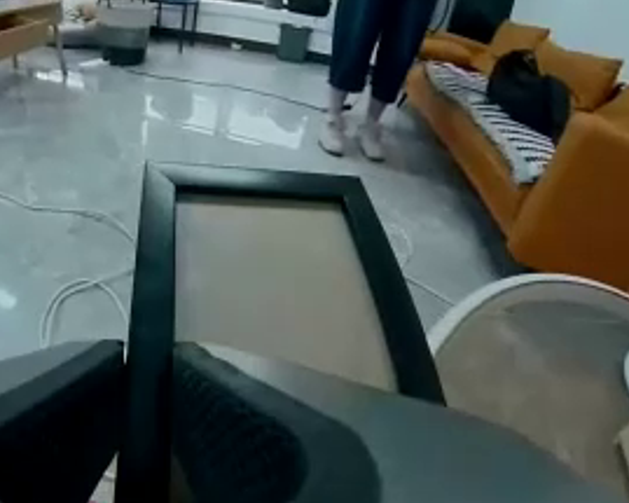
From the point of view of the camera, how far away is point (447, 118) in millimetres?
1468

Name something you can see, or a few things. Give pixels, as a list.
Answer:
- orange sofa (576, 169)

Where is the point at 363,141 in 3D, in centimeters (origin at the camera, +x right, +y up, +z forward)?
(23.2, 47.0, 160.4)

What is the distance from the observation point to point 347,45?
128.6cm

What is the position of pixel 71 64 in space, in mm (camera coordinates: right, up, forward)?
(-1459, 1175, 1652)

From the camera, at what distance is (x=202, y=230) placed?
135mm

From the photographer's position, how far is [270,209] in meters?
0.153

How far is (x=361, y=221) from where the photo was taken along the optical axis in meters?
0.167

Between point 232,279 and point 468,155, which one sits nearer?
point 232,279

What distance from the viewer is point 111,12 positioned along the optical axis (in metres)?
1.527

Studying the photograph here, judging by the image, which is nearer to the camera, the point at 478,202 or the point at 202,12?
the point at 478,202

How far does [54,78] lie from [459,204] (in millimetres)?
2103

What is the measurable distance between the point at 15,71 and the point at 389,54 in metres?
2.040

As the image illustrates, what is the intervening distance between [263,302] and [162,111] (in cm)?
157.2

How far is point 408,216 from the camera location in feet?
4.301

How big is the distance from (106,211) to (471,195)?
4.753 feet

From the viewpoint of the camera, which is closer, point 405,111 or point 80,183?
point 80,183

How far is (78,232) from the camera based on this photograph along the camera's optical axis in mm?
762
